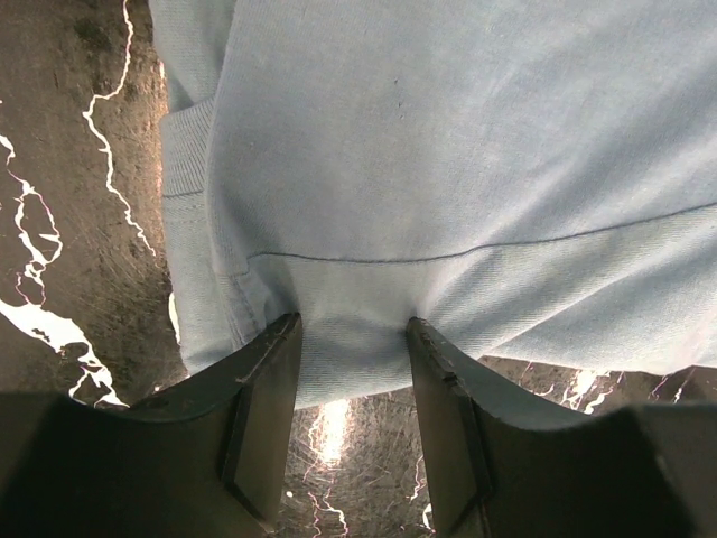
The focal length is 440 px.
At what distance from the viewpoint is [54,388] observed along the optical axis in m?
0.161

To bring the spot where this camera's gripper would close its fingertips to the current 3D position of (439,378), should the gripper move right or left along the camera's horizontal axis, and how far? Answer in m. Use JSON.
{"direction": "right", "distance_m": 0.020}

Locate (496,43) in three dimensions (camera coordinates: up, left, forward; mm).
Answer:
(61, -36, 114)

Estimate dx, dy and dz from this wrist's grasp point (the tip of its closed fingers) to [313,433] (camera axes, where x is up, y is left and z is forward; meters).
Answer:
(-0.050, 0.019, 0.040)

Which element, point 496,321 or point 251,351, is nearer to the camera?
point 251,351

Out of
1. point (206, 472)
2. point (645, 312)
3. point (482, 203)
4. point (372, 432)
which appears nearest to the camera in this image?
point (206, 472)

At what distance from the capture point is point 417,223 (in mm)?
131

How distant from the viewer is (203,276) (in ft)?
0.427

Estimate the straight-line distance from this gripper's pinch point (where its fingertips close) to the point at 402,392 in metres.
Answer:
0.051

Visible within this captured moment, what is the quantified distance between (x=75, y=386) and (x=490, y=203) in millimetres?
161

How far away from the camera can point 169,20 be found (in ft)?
0.342

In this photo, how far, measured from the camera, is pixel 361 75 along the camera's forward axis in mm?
113

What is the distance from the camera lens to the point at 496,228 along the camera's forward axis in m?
0.135

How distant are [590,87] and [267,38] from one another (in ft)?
0.297

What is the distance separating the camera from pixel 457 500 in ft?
0.267

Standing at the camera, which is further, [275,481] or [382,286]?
[382,286]

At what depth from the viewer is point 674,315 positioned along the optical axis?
0.499 feet

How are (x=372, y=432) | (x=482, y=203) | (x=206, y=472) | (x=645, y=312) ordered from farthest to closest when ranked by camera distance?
1. (x=372, y=432)
2. (x=645, y=312)
3. (x=482, y=203)
4. (x=206, y=472)

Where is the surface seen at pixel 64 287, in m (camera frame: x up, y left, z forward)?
(-0.005, 0.097, 0.142)

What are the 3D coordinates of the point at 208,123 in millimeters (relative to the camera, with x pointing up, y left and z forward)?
(39, 39, 112)

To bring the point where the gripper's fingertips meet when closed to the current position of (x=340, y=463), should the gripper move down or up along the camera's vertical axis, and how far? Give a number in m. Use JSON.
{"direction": "down", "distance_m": 0.069}

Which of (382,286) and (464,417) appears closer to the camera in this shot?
(464,417)

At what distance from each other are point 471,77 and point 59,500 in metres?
0.121

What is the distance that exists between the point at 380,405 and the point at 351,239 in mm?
87

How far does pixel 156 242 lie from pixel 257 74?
64mm

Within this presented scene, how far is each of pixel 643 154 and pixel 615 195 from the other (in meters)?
0.014

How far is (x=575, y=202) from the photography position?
134 millimetres
